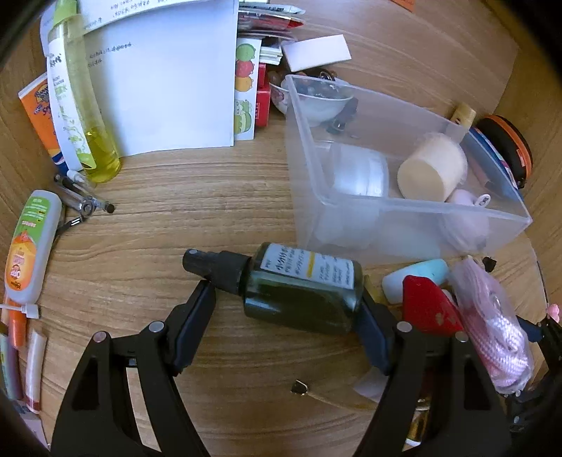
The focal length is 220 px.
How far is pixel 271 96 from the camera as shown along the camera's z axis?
0.702ft

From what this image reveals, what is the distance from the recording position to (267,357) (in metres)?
0.106

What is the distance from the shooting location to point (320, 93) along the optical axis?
18.4 cm

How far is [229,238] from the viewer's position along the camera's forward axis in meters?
0.147

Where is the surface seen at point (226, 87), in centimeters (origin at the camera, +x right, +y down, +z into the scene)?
(-4.9, -12.2, 15.4)

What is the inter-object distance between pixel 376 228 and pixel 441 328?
60 millimetres

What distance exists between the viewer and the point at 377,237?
0.109 meters

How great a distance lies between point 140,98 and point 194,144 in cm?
7.7

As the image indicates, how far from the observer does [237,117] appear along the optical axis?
0.622ft

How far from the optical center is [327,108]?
0.659ft

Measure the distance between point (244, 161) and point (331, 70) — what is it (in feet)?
0.668

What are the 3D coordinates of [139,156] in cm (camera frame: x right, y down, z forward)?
(-15.3, -7.7, 18.6)

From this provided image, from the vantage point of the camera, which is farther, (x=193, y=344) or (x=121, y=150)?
(x=121, y=150)

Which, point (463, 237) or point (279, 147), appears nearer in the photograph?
point (463, 237)

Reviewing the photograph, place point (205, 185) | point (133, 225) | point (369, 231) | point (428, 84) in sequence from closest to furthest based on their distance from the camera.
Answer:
point (369, 231)
point (133, 225)
point (205, 185)
point (428, 84)

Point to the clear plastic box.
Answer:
(404, 211)

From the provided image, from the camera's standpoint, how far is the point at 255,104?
0.613 feet

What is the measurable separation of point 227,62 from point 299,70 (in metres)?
0.091
